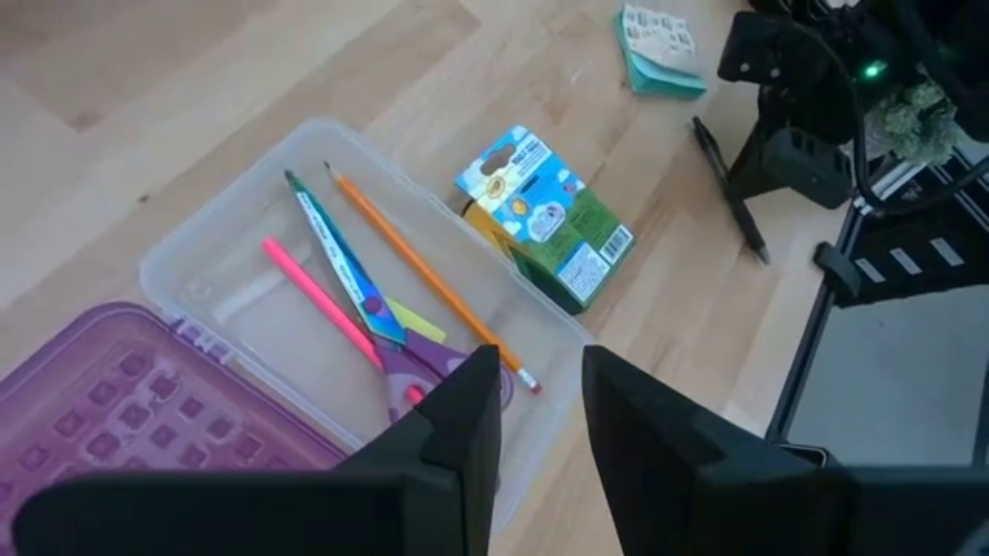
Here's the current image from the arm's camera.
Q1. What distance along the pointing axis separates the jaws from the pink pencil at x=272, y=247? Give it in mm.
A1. 168

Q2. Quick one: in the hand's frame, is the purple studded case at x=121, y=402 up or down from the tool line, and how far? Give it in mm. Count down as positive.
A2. 77

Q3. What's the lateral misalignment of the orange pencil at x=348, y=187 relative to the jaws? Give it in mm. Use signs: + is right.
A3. -100

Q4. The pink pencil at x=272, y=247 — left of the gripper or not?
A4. Yes

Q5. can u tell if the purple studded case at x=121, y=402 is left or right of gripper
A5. left

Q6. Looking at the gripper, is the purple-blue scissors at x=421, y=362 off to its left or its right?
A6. left

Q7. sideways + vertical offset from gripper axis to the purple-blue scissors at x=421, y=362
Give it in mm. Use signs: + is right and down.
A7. (-53, 79)

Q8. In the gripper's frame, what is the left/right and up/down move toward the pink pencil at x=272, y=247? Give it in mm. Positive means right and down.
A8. (-135, 20)

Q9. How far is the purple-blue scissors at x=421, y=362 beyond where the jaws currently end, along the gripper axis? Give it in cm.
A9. 14.7

